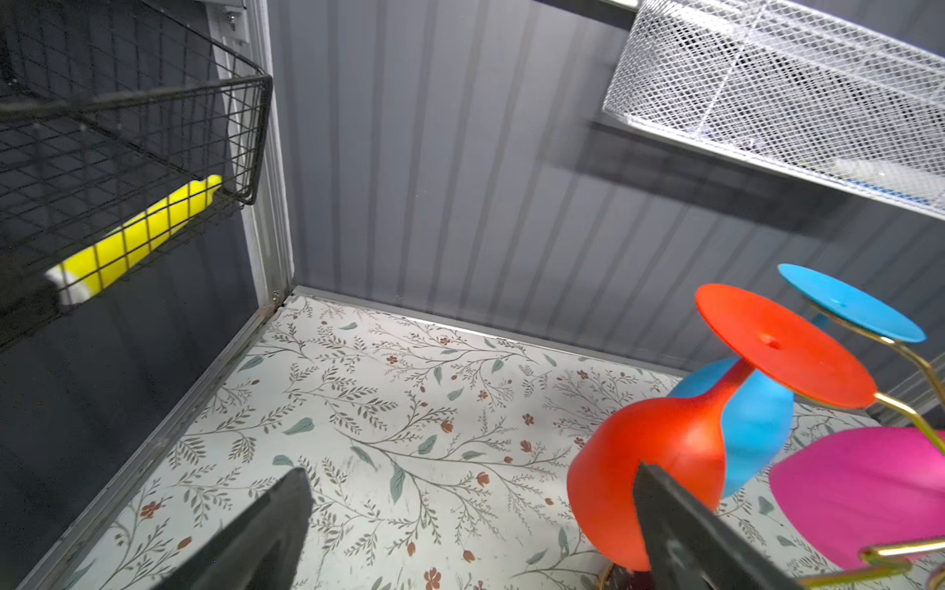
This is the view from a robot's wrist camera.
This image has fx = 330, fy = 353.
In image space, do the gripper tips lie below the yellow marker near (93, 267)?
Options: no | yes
yes

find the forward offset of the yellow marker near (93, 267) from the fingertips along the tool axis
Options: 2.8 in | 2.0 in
2.8 in

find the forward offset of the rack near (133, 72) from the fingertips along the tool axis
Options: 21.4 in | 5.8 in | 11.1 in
11.1 in

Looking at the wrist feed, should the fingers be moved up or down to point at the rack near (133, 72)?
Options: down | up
up

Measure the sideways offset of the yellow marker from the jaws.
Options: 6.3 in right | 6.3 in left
6.3 in left

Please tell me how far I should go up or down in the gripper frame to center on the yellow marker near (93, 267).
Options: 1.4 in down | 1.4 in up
1.4 in up

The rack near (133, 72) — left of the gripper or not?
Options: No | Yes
Yes

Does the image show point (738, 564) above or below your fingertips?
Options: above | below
below

